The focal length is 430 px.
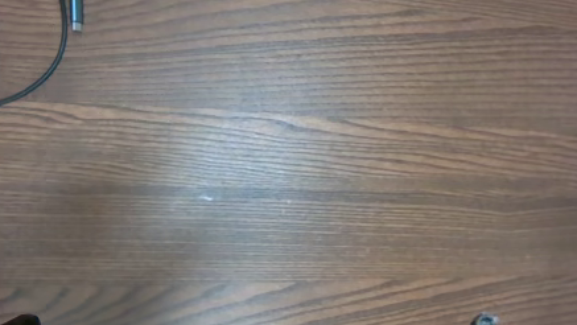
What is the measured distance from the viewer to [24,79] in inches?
14.16

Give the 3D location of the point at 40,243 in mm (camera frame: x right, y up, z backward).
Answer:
(-217, -71, -355)

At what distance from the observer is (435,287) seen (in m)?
0.460

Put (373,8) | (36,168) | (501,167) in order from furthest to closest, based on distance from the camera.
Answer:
(501,167) > (373,8) > (36,168)

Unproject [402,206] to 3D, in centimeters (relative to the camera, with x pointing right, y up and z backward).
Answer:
(11.7, -4.7, -45.4)

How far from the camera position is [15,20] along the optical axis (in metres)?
0.361

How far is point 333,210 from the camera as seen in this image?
1.419 feet

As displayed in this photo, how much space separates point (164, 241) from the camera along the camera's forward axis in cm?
38.5

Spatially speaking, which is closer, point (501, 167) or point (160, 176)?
point (160, 176)

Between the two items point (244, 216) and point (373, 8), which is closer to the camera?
point (244, 216)

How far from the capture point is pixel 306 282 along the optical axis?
421mm

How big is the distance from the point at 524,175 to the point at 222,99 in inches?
13.71

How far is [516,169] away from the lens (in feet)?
1.628

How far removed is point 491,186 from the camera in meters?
0.486

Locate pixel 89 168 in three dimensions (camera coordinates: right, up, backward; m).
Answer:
(-0.178, -0.005, -0.370)

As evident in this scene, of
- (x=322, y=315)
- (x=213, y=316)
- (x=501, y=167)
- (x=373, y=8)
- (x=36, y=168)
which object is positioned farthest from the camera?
(x=501, y=167)

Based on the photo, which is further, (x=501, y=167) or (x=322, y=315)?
(x=501, y=167)

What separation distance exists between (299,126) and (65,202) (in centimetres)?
22.7

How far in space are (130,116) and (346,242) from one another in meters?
0.242

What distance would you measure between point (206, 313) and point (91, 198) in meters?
0.149

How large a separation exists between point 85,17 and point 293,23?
0.635 feet

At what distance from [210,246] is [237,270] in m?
0.034

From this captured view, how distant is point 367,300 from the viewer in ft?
1.437
